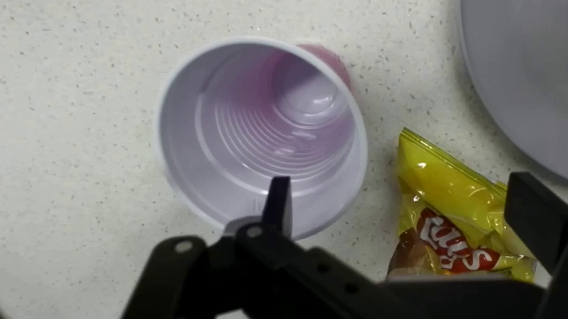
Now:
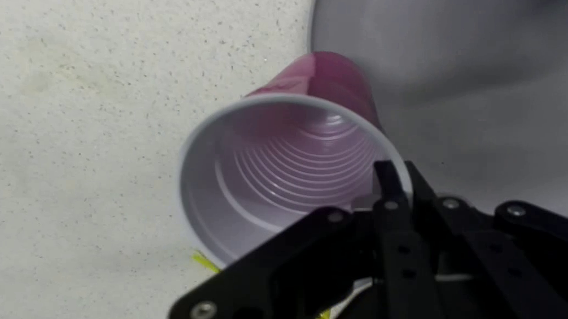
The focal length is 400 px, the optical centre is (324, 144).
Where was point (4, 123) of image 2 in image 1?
[129, 221]
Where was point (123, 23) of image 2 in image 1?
hidden
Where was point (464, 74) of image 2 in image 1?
out of view
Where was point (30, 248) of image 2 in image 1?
out of view
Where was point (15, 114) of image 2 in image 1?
[139, 207]
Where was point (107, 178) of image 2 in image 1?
hidden
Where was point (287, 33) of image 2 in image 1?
[423, 34]
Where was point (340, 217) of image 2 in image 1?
on the gripper
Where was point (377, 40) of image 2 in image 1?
[534, 9]
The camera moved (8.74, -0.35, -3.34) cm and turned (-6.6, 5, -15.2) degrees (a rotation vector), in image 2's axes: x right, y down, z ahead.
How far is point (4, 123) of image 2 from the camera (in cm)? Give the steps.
Match in image 1: (129, 221)
Lens distortion: small
Corrected for the turn = (129, 221) rotated by (6.6, -5, 15.2) degrees = (78, 117)
Shift in x = 78 − 4 = 74 px
Pixels from centre = 78 − 324 = -246 px
Depth = (focal length × move right − pixels from centre × move ahead) / shift = (400 × 8.74 − (-246) × (-3.34)) / 74 = (3496 − 821.64) / 74 = 2674.36 / 74 = 36.1 cm
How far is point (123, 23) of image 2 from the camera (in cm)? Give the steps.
Match in image 1: hidden, so can't triangulate
Estimated depth ≈ 30.1 cm
